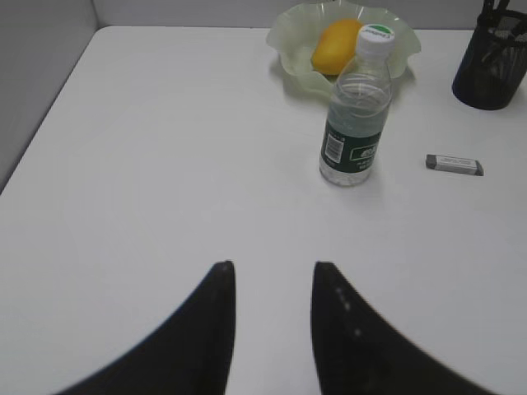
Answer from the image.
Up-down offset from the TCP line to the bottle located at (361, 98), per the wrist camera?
Up: 0.015 m
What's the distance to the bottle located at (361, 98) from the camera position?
Roughly 0.373 m
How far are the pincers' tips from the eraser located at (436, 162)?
Roughly 0.404 m
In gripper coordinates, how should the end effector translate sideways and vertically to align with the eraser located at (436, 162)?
Right: 0.194 m / down: 0.070 m
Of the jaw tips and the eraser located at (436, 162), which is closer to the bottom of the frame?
The jaw tips
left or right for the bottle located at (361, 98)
Right
